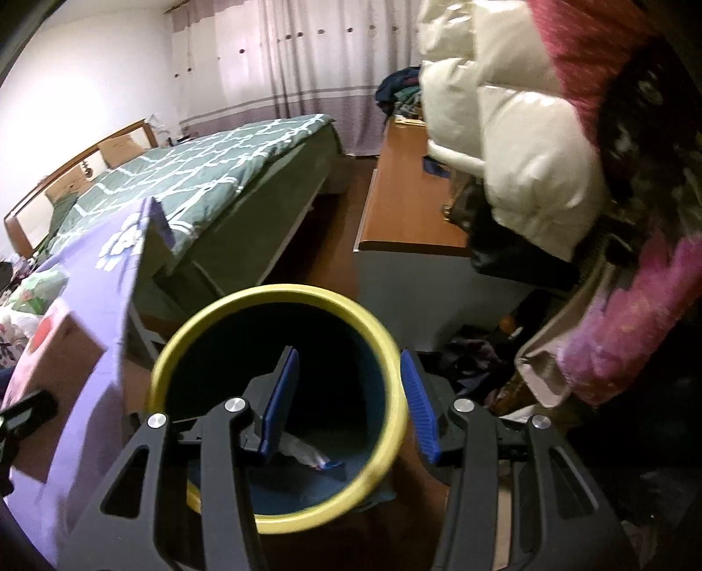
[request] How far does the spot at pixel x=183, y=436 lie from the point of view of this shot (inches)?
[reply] That's 2.4 in.
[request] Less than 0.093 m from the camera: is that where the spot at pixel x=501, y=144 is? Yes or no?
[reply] No
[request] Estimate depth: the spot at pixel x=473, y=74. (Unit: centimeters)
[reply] I'd say 16.7 cm.
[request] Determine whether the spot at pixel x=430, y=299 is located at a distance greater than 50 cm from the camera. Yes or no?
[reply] Yes
